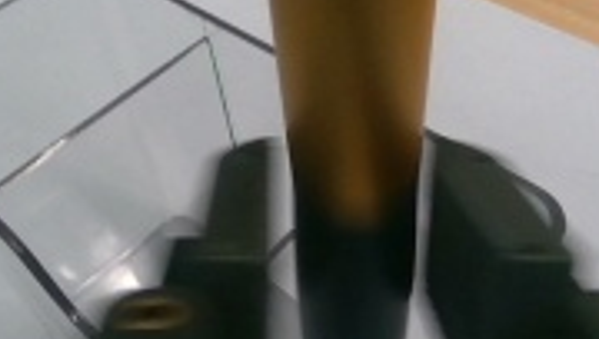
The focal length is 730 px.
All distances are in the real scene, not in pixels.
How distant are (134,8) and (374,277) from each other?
0.10 meters

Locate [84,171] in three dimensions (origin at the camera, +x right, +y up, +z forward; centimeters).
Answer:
(-4.4, 0.0, 14.9)

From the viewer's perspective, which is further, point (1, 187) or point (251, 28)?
point (251, 28)

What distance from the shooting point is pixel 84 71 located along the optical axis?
18.5cm

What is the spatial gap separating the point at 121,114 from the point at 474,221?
0.289ft

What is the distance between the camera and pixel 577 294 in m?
0.07

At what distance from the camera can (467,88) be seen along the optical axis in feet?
0.90

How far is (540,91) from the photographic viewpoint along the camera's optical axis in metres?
0.27

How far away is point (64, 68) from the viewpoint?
0.18 metres

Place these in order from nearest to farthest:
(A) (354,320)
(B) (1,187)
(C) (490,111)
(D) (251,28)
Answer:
(A) (354,320) < (B) (1,187) < (C) (490,111) < (D) (251,28)

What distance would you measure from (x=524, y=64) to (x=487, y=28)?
2.6cm

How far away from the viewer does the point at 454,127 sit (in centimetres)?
26.1

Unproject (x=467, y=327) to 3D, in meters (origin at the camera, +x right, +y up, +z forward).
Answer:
(0.018, -0.017, 0.079)

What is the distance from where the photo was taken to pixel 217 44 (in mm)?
155

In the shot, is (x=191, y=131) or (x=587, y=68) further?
(x=587, y=68)

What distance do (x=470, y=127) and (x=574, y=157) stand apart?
0.119ft

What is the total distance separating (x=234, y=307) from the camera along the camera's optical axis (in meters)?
0.07

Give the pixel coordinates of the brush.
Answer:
(347, 104)
